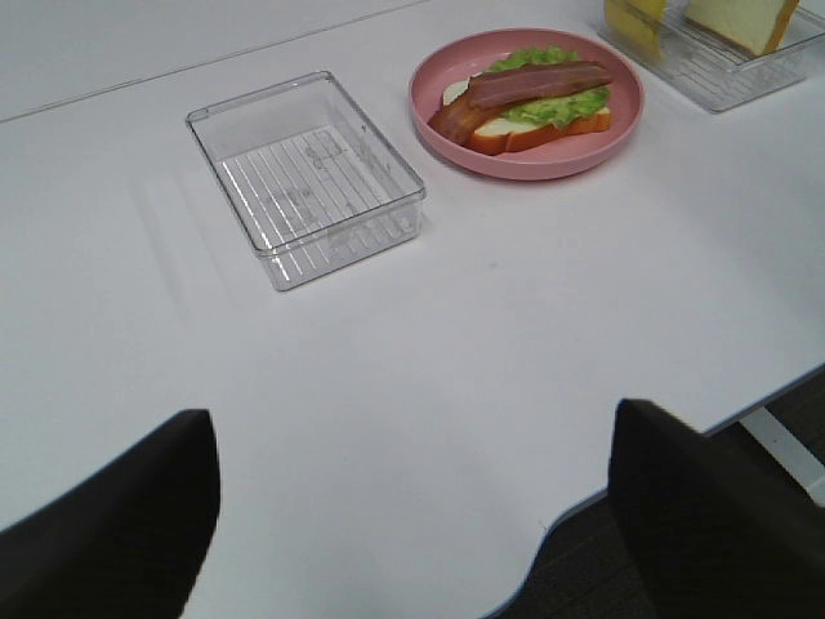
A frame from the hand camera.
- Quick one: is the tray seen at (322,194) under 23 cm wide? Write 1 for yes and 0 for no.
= 1
